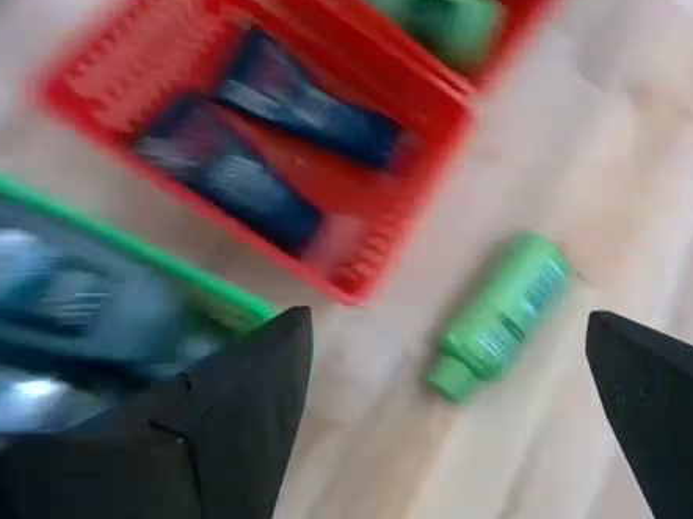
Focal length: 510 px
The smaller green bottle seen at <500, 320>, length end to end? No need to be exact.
10 cm
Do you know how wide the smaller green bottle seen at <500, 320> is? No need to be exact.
3 cm
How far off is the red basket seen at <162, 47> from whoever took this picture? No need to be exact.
23 cm
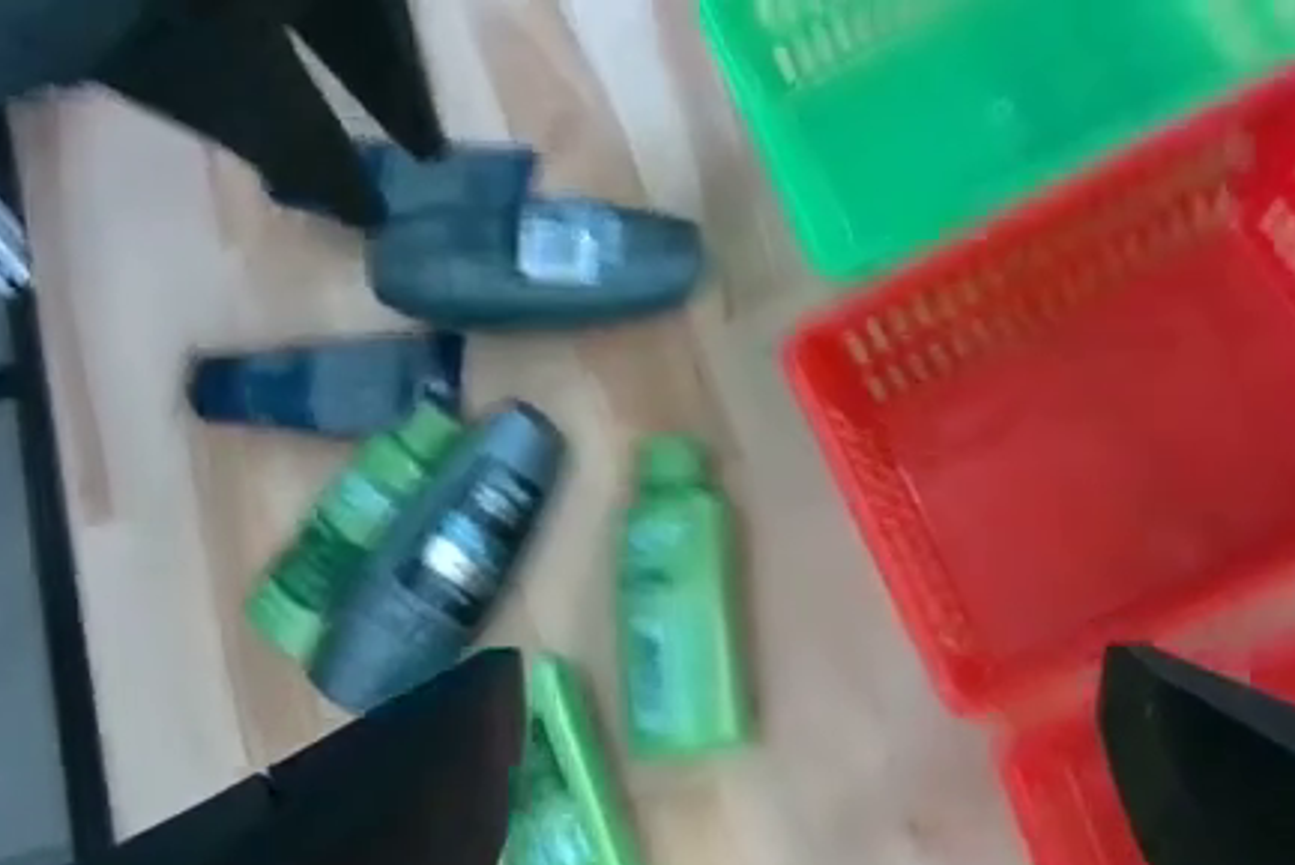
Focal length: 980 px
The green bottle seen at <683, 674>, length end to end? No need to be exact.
10 cm
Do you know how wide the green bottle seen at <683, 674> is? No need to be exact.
3 cm
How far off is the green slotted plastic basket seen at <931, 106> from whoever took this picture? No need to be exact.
32 cm
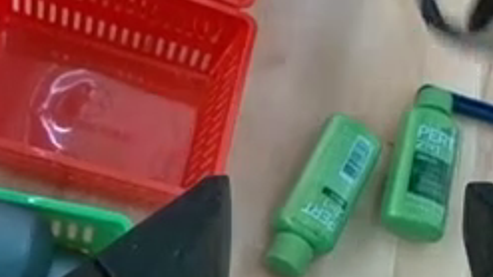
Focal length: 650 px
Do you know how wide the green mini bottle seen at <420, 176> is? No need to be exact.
4 cm
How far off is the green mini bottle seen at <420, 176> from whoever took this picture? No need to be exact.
38 cm
